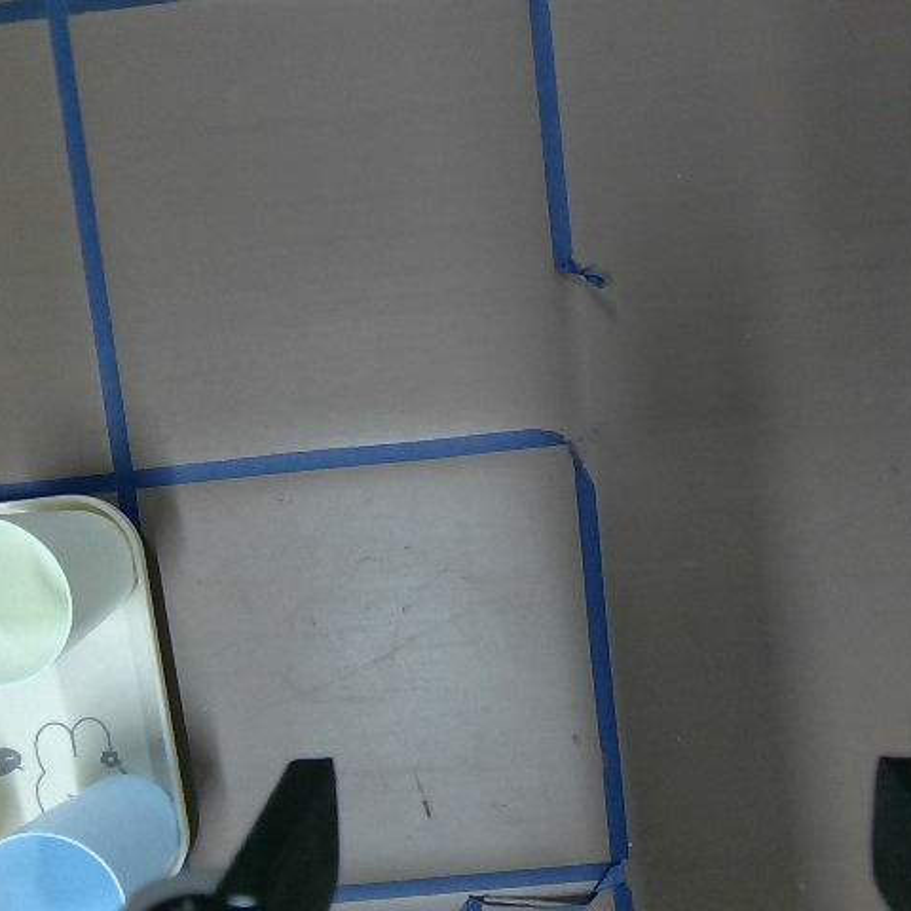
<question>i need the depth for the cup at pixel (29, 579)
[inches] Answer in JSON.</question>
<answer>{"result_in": 18.2}</answer>
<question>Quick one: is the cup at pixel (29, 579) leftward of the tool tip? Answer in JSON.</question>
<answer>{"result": true}</answer>
